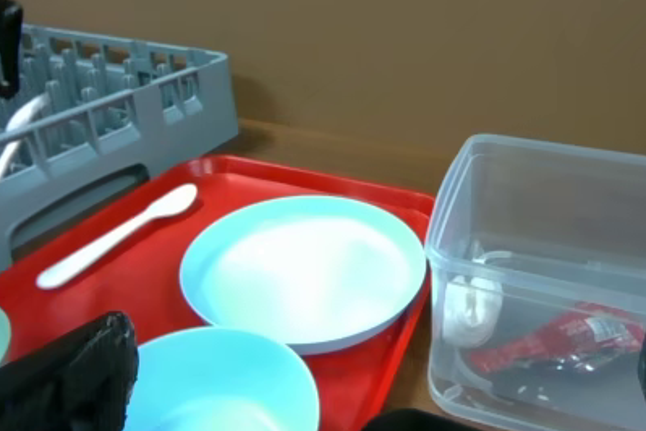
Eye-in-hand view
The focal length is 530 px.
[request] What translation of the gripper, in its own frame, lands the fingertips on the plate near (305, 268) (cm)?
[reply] 6.8 centimetres left; 19.1 centimetres down; 26.7 centimetres forward
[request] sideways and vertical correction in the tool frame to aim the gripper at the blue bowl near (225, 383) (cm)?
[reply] 9.2 centimetres left; 17.2 centimetres down
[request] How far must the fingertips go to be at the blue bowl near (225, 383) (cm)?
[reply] 24.0 centimetres
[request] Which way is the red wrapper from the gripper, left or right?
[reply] Right
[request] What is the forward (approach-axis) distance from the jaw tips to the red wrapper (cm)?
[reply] 14.3 centimetres
